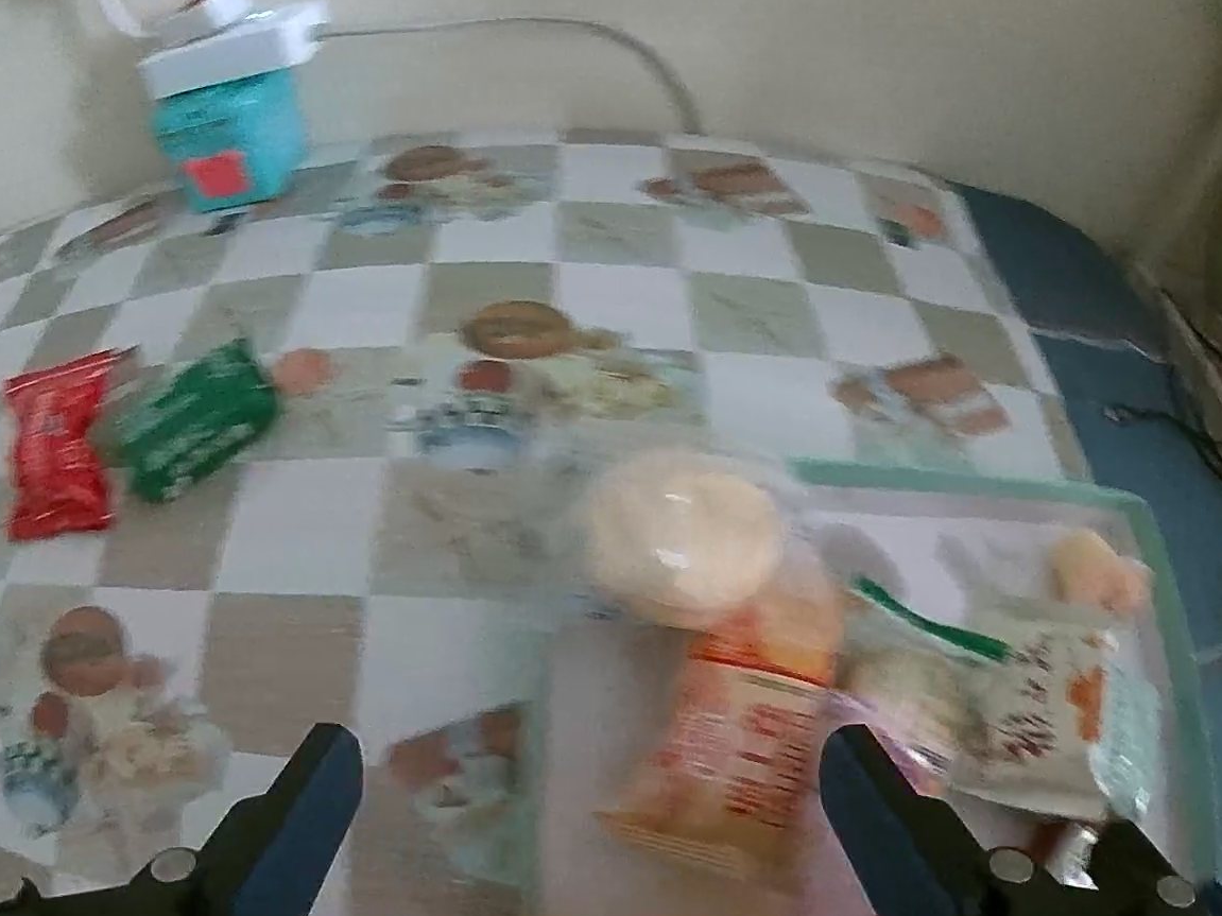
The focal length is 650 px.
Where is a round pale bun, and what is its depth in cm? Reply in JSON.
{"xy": [686, 534], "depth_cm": 17.1}
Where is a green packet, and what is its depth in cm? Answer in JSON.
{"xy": [198, 417], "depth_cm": 23.5}
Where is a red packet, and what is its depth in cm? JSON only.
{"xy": [57, 446], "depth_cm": 21.2}
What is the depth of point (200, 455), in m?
0.240
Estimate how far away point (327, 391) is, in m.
0.272
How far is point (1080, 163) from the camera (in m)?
0.353
